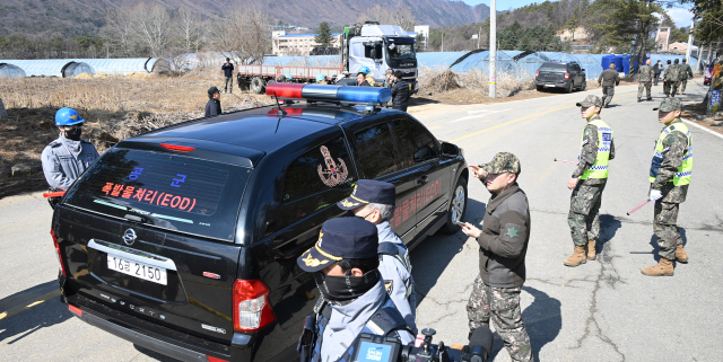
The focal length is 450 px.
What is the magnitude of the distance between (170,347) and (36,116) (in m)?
12.6

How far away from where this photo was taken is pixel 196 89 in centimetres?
2533

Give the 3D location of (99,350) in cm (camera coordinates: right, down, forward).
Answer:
(-207, 134, 357)

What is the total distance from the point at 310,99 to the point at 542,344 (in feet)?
10.6

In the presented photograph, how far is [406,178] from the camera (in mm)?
4523

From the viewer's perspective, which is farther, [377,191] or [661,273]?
[661,273]

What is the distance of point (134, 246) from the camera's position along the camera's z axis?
274cm

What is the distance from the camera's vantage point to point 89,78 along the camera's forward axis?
108 ft

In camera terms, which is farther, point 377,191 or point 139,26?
point 139,26

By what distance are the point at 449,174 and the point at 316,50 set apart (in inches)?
1257

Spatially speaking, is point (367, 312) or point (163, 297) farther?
point (163, 297)

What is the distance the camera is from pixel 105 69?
38.0 m

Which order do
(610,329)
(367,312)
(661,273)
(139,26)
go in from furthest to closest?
(139,26)
(661,273)
(610,329)
(367,312)

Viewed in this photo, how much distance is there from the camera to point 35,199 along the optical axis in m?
7.39

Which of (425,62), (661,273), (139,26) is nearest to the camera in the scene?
(661,273)

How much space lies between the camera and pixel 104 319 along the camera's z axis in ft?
9.72

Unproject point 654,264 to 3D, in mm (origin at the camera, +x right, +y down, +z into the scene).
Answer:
(3437, 980, 5289)

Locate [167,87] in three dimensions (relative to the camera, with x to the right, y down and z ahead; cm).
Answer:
(-1121, -543, 2611)

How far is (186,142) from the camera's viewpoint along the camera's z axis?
3158 mm

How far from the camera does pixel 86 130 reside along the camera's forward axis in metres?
11.2

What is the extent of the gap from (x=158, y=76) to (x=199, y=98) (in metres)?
18.9

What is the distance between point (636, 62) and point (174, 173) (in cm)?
5206

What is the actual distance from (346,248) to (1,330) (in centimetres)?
373
